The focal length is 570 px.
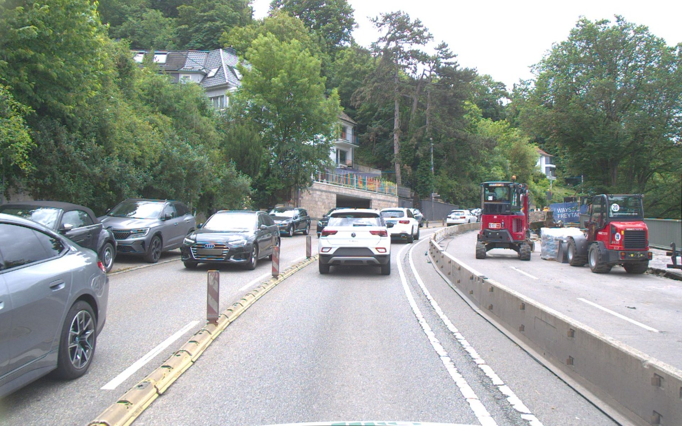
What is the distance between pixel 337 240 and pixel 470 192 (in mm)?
62779

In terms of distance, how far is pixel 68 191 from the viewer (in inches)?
633

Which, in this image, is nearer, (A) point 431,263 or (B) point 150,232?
(B) point 150,232

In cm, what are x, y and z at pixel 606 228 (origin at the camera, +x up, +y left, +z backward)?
(-48, -686, -1517)

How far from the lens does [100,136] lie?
712 inches

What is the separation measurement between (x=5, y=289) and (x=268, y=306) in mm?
5558

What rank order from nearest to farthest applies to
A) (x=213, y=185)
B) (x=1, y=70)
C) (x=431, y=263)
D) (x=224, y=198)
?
(x=1, y=70) < (x=431, y=263) < (x=213, y=185) < (x=224, y=198)

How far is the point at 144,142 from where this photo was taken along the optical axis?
21.6 meters

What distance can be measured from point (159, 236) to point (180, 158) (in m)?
8.17

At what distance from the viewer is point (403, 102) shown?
71.7 metres

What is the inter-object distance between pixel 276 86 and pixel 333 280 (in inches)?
1037

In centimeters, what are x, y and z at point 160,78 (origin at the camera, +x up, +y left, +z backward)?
(622, 921, -2844)

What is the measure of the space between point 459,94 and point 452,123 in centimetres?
395

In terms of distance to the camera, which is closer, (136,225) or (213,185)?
(136,225)

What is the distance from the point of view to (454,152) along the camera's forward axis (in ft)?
227

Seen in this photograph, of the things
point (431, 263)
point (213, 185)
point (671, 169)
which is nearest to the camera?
point (431, 263)

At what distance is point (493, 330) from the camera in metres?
7.57

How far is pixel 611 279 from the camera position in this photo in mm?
13472

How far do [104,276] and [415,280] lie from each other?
27.4ft

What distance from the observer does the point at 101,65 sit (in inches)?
660

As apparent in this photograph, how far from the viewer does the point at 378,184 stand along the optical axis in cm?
6101

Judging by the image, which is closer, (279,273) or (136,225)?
(279,273)

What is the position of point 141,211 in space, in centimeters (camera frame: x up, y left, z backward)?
(-6, 615, -1717)
